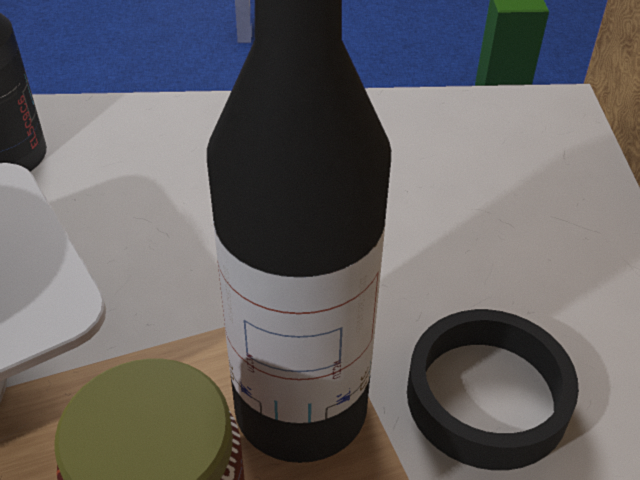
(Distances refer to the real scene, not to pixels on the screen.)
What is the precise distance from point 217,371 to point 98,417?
0.17m

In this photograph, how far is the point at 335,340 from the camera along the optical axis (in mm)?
374

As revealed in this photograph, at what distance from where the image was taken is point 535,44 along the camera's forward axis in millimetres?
2082

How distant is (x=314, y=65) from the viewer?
0.956 feet

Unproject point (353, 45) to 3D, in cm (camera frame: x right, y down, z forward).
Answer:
(9.8, -56.9, 241.1)

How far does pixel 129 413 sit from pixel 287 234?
9.4 cm

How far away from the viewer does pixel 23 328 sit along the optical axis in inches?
16.04

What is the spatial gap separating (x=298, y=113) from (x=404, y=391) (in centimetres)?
23.3

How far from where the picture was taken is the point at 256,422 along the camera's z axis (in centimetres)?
43.0

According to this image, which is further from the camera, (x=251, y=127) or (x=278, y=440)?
(x=278, y=440)

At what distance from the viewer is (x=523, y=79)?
84.93 inches

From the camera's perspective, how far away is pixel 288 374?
0.39 m

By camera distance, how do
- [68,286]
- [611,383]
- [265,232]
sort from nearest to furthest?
[265,232] < [68,286] < [611,383]

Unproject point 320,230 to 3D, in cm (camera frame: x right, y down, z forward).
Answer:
(0.0, -0.4, 31.9)

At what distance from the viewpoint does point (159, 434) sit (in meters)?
0.32

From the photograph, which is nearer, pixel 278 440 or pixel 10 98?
pixel 278 440

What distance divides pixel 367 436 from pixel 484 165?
9.95 inches

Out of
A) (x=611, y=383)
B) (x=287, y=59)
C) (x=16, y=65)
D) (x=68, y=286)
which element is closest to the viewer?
(x=287, y=59)

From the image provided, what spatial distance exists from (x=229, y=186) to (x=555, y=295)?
28.9 cm

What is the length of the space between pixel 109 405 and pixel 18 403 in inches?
6.68

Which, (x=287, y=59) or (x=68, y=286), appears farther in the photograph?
(x=68, y=286)

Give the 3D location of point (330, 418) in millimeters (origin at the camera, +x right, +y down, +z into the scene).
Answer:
(5, 91, 419)

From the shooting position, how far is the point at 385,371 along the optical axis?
48.8 centimetres
